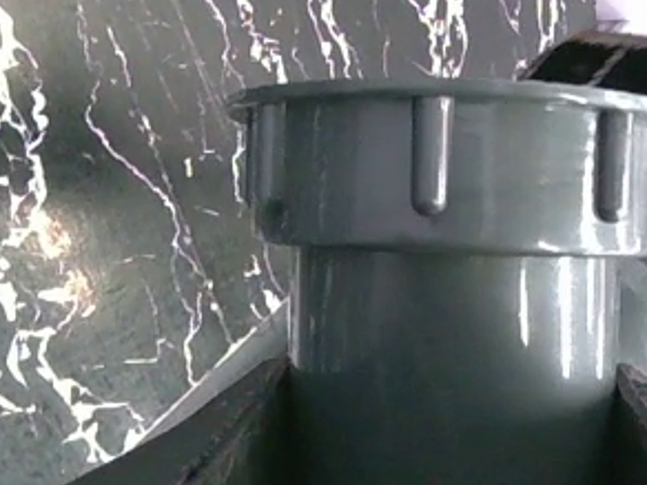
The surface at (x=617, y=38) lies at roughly 9.7 inches from the camera.
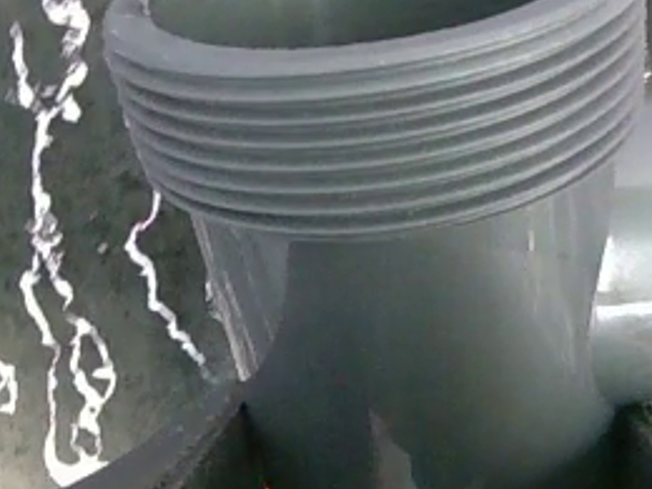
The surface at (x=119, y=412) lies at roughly 12.5 inches from the camera.
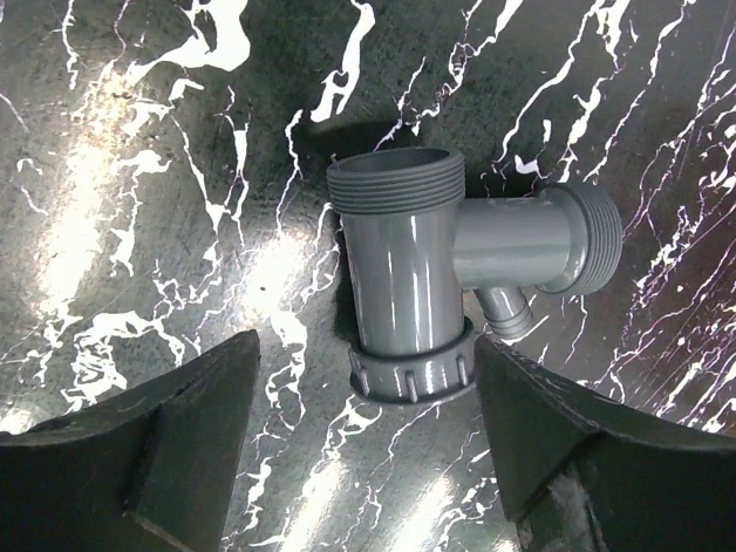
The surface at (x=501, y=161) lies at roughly 9.3 inches from the camera.
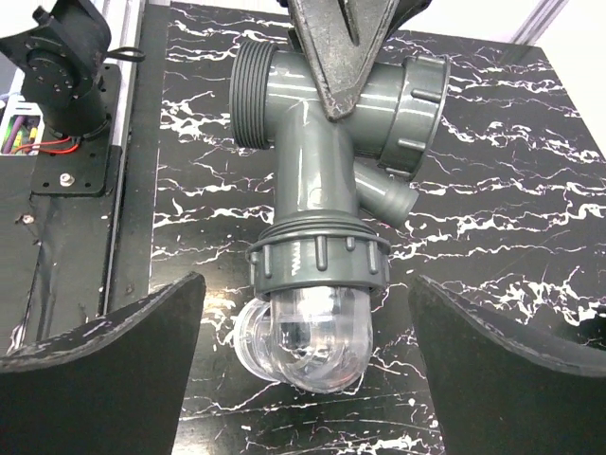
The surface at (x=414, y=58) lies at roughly 7.6 inches from the camera.
